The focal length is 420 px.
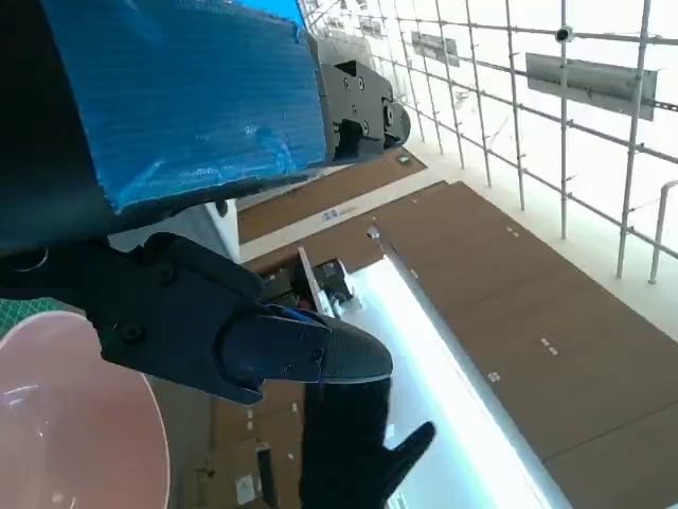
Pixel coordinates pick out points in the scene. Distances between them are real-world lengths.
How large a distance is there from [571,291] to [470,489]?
1.189m

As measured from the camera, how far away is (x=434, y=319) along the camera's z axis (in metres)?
2.480

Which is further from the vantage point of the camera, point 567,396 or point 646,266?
point 646,266

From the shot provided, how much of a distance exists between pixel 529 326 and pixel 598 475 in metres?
0.777

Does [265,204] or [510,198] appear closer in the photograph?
[510,198]

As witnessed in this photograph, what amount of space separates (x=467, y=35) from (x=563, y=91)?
1.081m

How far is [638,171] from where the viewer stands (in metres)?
2.346

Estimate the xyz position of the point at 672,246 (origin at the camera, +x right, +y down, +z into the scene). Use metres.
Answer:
(1.907, -0.060, 2.343)

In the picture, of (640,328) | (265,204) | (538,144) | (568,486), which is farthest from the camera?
(265,204)

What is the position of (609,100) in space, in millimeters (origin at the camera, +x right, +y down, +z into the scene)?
(1516, -873, 2291)

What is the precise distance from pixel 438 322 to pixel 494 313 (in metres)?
0.322

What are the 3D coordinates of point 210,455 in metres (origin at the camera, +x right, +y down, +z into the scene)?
(-0.667, 1.038, 2.161)

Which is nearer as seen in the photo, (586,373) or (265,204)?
(586,373)

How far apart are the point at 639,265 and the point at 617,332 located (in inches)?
28.06

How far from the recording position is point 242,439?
2222 millimetres

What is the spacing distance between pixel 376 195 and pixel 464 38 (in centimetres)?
147.7

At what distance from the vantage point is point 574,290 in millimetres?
2285

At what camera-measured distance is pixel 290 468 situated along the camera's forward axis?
2.027m

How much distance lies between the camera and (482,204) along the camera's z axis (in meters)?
3.180

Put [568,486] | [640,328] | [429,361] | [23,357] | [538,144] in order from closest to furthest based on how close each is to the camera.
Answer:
[23,357] → [568,486] → [640,328] → [429,361] → [538,144]

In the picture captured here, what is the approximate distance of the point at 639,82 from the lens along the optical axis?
211.3 cm

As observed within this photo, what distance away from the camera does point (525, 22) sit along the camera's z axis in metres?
2.686

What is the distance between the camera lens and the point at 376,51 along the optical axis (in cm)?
473.2
